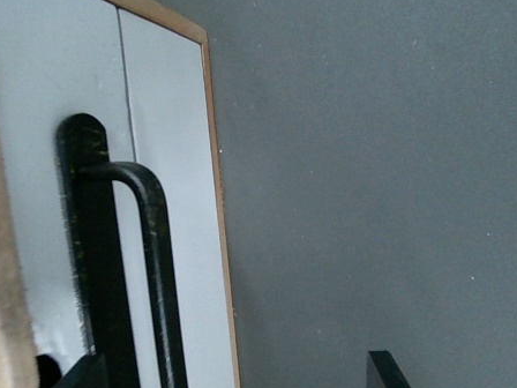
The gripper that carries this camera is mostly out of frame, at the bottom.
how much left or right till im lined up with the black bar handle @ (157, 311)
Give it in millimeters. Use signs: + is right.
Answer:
-35
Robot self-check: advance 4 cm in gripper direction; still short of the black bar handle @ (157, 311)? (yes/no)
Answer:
No.
